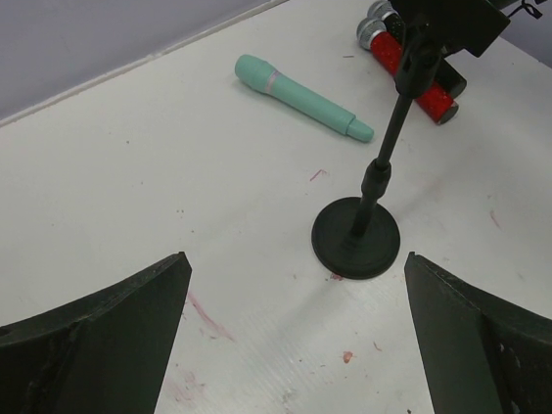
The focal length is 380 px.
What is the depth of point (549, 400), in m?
0.060
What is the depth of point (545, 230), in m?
0.507
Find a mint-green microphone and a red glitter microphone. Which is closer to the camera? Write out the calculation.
Mint-green microphone: pixel (254, 70), depth ≈ 56.8 cm
Red glitter microphone: pixel (376, 40), depth ≈ 62.9 cm
Depths: 56.8 < 62.9
Answer: mint-green microphone
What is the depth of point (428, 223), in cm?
50.1
